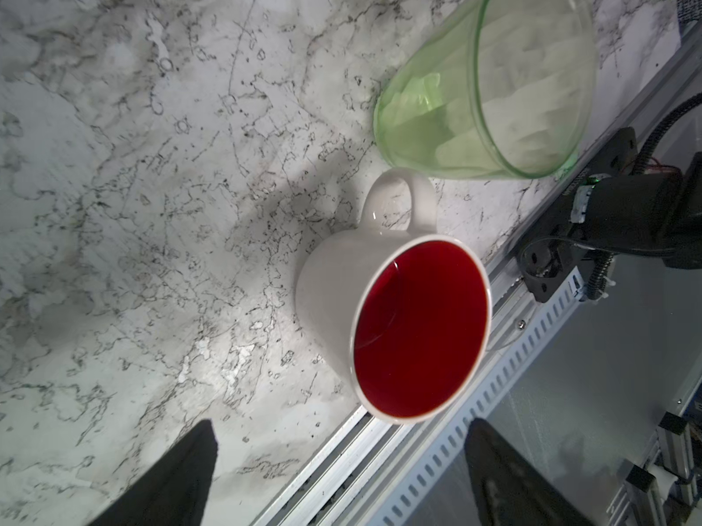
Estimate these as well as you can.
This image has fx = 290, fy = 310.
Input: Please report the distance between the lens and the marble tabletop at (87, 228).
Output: 13.2 centimetres
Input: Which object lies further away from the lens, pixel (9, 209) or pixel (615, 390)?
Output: pixel (615, 390)
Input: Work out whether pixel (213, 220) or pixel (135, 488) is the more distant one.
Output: pixel (213, 220)
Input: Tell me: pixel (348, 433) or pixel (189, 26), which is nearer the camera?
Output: pixel (189, 26)
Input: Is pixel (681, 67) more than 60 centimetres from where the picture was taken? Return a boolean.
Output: false
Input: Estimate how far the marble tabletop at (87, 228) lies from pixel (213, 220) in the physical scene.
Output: 5.6 centimetres
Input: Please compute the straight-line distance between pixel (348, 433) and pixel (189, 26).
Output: 25.5 centimetres
